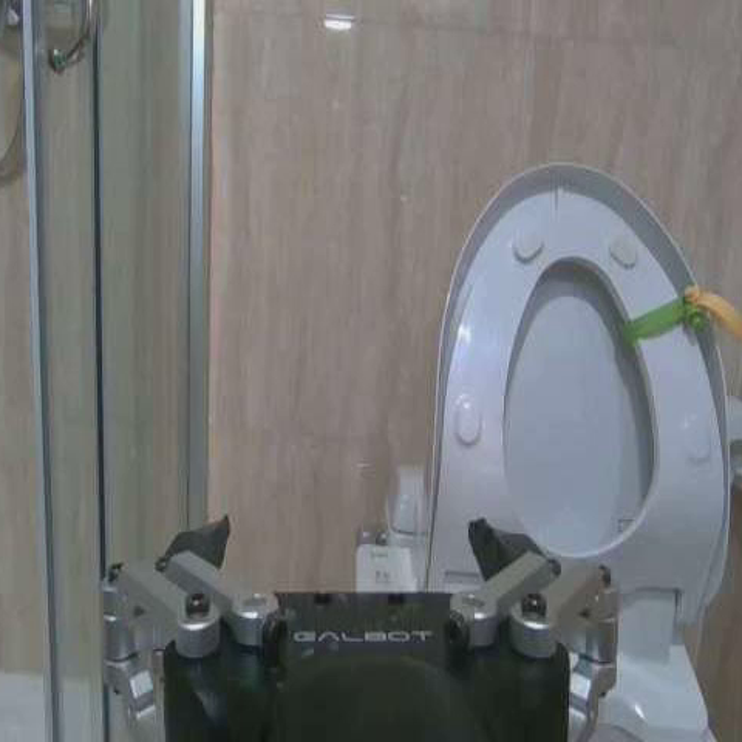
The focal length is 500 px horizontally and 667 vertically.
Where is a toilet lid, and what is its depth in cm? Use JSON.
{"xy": [582, 439], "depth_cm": 72.0}
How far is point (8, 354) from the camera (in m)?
1.014
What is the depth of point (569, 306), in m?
0.717
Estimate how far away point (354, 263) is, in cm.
98.2
